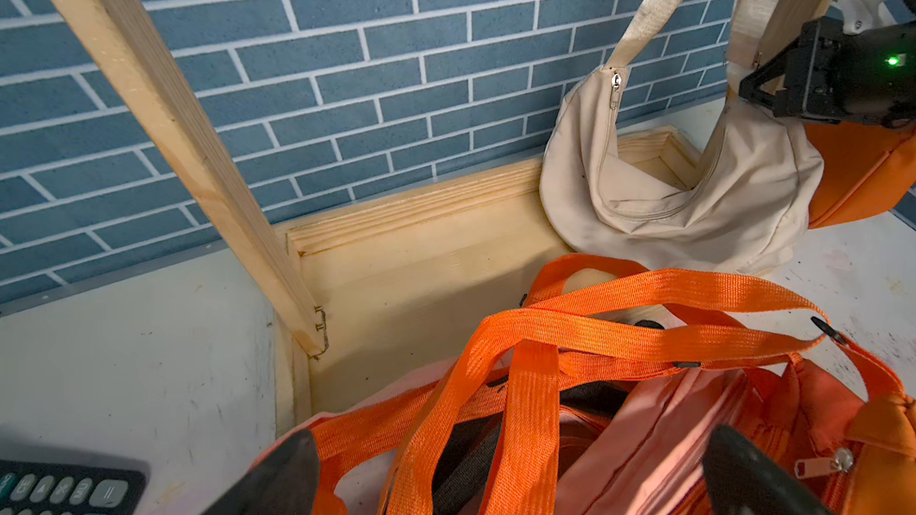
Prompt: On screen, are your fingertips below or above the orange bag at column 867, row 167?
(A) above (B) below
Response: B

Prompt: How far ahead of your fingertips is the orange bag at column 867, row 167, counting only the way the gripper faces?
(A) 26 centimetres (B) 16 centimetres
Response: A

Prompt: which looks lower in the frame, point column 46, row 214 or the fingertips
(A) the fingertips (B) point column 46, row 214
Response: A

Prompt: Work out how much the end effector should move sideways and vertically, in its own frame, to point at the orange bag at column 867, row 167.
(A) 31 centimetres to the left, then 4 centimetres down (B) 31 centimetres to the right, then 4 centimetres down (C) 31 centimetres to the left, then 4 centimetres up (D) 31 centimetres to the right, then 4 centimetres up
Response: B

